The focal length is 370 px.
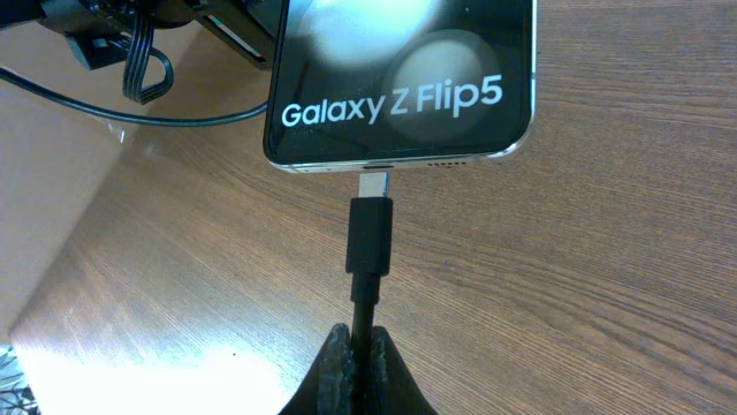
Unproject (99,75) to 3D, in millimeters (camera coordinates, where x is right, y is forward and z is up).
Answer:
(-455, 634, 224)

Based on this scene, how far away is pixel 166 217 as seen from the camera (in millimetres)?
532

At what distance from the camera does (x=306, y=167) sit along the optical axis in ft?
0.334

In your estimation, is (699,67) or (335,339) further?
(699,67)

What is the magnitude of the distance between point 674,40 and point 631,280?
19.6 centimetres

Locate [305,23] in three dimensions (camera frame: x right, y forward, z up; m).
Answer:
(-0.017, 0.109, 0.053)

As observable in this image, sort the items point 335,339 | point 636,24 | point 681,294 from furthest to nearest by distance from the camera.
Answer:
point 636,24 > point 681,294 > point 335,339

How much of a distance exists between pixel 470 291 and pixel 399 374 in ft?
0.777

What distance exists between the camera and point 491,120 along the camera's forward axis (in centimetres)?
8.1

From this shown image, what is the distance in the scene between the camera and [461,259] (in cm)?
30.3

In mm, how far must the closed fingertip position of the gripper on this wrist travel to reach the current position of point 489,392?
205

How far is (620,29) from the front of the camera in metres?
0.314

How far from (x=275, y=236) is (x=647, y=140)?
0.346 meters

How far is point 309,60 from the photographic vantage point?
10.6 centimetres

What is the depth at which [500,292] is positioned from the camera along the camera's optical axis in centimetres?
27.8

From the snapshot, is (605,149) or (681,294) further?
(605,149)

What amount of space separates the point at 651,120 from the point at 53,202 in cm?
83.4

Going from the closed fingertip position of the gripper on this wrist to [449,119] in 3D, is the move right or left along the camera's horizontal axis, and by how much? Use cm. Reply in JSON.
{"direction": "right", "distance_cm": 1.9}

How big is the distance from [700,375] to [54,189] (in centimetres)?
84.6

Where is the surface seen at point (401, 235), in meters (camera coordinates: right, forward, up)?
(0.033, 0.338, -0.026)

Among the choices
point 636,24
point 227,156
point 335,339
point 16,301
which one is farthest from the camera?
point 16,301

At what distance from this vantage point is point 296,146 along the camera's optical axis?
0.102m

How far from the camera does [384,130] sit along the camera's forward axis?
0.092 meters

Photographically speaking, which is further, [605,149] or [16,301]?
[16,301]

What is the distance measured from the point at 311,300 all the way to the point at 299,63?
0.284 meters

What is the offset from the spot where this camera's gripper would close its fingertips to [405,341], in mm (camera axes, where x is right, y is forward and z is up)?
(33, 203, -73)

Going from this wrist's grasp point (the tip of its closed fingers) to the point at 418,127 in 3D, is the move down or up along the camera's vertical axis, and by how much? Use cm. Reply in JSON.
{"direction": "up", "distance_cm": 5.3}
